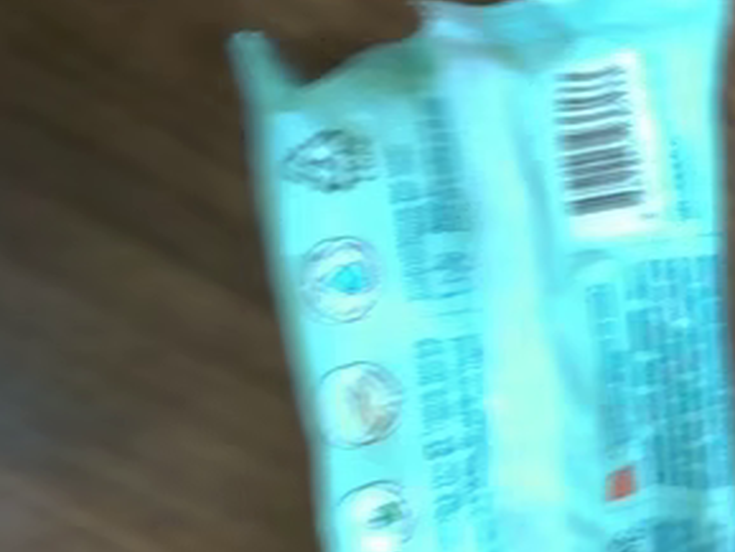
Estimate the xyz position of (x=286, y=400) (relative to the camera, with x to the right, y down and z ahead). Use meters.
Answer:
(-0.015, 0.023, 0.155)

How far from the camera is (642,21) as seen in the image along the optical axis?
0.446 ft

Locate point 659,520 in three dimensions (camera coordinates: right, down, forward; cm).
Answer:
(5.0, 4.2, 13.4)

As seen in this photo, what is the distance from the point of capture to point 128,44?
0.151 metres

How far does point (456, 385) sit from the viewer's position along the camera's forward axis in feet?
0.423

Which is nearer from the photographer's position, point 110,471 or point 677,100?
point 677,100

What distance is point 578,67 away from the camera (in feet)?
0.437

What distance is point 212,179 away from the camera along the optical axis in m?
0.152

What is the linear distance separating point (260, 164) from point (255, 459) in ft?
0.178

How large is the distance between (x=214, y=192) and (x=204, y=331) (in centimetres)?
2.5

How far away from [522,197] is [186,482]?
0.267 feet

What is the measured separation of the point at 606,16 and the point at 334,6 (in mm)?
47

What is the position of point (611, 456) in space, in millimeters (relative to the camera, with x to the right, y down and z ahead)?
(41, 30, 133)

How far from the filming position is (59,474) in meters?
0.156

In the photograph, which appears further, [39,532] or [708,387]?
[39,532]

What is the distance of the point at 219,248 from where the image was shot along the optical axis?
153mm

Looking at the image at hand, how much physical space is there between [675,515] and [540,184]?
0.061 meters

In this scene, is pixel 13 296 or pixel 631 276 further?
pixel 13 296

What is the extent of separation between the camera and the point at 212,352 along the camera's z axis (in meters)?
0.155

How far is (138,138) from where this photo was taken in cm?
15.2
